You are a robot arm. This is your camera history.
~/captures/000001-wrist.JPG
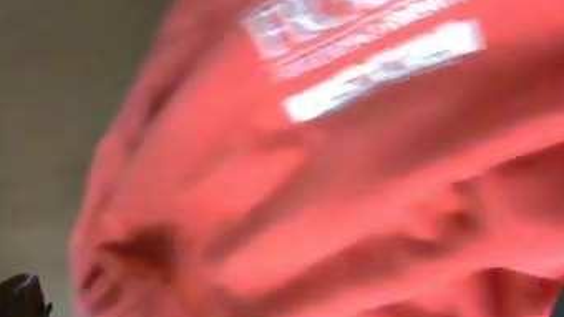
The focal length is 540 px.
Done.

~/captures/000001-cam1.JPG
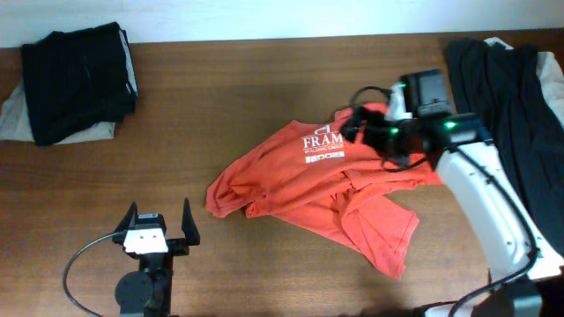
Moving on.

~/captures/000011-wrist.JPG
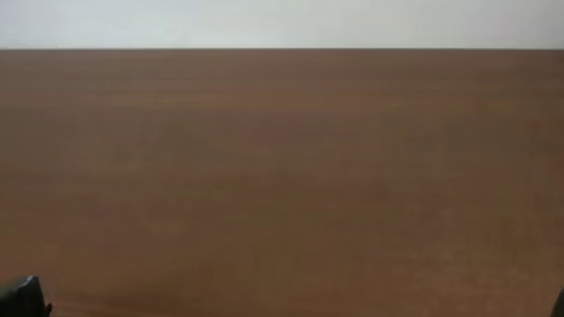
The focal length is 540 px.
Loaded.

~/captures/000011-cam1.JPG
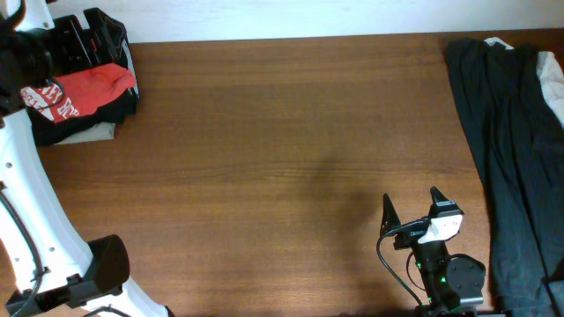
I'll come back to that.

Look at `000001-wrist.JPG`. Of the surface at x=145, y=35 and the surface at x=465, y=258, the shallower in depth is the surface at x=465, y=258.
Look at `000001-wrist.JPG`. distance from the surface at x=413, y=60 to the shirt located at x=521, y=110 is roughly 2.0 inches
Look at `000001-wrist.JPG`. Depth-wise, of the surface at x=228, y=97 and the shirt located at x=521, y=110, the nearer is the shirt located at x=521, y=110.
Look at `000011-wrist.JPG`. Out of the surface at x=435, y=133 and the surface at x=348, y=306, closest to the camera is the surface at x=348, y=306.
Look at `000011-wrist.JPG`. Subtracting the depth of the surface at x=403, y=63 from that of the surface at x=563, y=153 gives -6.1 inches.
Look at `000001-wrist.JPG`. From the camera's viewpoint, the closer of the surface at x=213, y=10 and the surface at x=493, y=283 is the surface at x=493, y=283.
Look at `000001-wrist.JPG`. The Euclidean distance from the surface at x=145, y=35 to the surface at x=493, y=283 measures 10.2 inches.
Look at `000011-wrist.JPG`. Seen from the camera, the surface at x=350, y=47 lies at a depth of 24.0 inches.
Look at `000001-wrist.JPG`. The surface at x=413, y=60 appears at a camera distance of 9.3 inches.
